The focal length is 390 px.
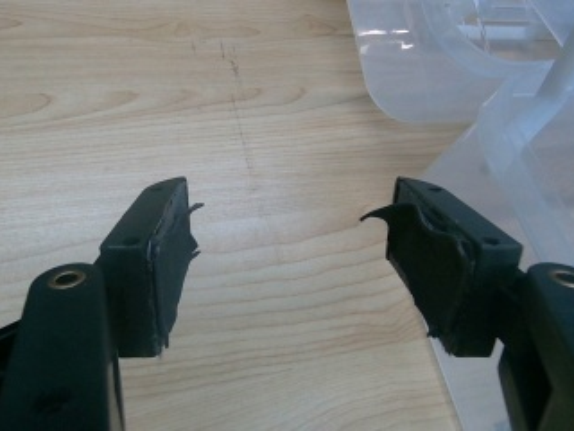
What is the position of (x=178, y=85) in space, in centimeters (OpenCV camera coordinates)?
(-7.3, -8.7, 25.5)

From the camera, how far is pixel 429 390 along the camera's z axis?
0.705 feet

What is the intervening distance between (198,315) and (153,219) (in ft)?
0.405

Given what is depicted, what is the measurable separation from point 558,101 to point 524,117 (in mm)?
12

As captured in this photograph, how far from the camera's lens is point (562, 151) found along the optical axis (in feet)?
0.586

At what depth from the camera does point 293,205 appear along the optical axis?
24.0cm

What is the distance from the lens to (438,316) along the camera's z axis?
0.092 m

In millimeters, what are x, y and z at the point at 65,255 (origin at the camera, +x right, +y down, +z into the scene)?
(-114, 21, 193)

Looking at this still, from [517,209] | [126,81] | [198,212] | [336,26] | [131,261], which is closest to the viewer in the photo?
[131,261]

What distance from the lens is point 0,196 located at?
0.196 metres

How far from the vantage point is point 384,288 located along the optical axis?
23.3 centimetres

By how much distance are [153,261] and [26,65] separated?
0.752 ft

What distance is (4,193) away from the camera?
7.75 inches

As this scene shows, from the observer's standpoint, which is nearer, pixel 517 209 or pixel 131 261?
pixel 131 261

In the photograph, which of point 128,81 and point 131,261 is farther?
point 128,81

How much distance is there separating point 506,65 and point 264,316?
17.1 cm

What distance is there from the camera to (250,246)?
22.2cm
